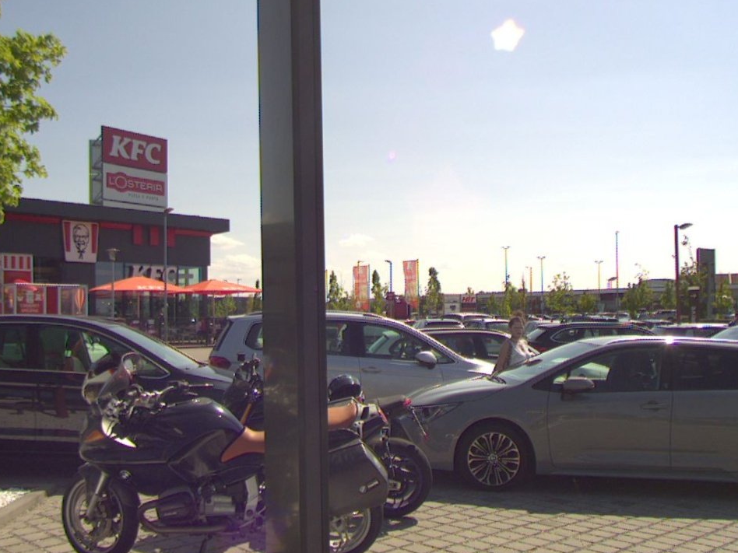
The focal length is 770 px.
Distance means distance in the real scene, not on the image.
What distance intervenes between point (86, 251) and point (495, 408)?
112ft

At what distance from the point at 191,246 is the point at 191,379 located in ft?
127

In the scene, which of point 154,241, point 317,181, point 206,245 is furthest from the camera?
point 206,245

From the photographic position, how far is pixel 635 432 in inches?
282

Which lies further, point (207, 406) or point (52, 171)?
point (207, 406)

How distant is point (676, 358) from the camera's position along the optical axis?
734cm

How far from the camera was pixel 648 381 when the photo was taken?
26.7 ft

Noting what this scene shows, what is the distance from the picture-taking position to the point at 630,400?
23.6 ft

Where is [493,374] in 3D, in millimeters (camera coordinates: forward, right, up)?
(8590, 1329, -1042)

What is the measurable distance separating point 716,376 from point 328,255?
21.8 feet

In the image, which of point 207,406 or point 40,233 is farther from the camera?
point 40,233

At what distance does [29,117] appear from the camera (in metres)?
3.42

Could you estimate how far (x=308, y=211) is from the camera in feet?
10.1

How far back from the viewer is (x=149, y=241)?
4025cm

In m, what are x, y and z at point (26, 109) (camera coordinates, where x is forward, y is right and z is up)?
(3.40, -1.55, 0.73)

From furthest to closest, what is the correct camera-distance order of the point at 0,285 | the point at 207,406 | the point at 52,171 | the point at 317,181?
1. the point at 0,285
2. the point at 207,406
3. the point at 52,171
4. the point at 317,181

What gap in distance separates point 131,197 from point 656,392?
73969mm

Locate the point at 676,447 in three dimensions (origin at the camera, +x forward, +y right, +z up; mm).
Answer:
(7173, 2727, -1487)

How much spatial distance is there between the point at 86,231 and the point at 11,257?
26.6 ft

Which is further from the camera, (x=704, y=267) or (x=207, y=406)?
(x=704, y=267)

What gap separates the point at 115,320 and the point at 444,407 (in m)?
3.55

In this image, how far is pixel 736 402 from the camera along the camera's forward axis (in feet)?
23.7

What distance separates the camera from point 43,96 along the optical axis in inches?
134
